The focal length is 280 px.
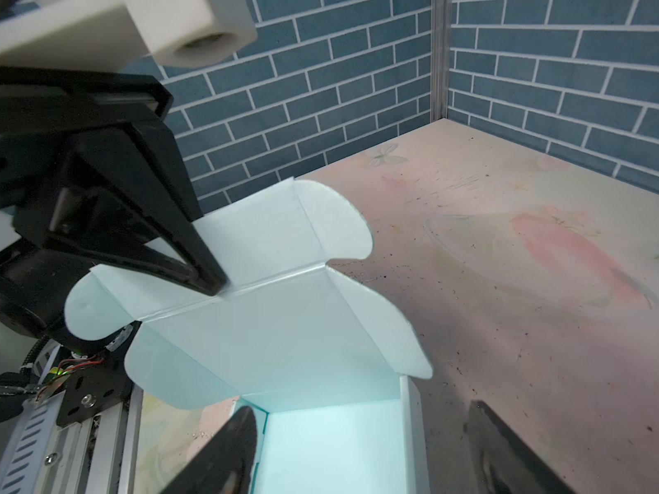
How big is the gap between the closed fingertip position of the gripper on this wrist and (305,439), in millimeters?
164

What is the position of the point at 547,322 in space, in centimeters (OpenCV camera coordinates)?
(23.1, 7.4, 27.0)

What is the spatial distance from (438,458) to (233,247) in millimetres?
221

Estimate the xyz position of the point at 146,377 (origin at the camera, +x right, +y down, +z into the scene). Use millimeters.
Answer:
(-129, 87, 210)

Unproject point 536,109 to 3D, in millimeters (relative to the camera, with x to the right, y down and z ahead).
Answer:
(410, -254, 522)

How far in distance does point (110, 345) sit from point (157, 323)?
0.249 meters

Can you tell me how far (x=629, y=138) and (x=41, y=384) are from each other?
0.874 meters

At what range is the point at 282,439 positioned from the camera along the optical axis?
0.769 ft

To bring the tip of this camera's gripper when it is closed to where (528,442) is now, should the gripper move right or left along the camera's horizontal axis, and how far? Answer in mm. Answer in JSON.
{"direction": "right", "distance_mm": 152}

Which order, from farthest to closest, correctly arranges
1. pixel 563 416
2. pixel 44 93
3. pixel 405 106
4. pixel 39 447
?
pixel 405 106, pixel 39 447, pixel 563 416, pixel 44 93

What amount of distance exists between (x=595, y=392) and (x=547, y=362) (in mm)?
39

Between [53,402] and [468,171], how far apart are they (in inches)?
26.48

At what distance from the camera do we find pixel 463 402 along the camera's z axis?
0.237 m

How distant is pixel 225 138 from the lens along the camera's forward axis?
0.619 m

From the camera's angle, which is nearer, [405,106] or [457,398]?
[457,398]

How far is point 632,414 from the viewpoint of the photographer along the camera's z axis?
19.8 cm

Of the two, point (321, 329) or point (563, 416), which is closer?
point (321, 329)

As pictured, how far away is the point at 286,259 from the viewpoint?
14.0 centimetres

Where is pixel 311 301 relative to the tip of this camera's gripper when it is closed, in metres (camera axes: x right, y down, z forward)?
(-0.018, -0.027, 0.059)

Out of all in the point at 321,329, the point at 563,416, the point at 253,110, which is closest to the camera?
the point at 321,329

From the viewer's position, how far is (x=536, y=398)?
22.4 centimetres

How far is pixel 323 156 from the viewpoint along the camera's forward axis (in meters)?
0.720

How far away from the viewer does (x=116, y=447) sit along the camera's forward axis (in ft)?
0.968

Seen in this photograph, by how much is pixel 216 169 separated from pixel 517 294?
24.06 inches

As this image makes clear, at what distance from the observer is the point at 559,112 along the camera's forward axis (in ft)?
1.586

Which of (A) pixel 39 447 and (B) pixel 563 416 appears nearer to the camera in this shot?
(B) pixel 563 416

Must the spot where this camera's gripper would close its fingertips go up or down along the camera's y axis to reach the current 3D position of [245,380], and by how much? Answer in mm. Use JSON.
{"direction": "down", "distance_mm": 42}
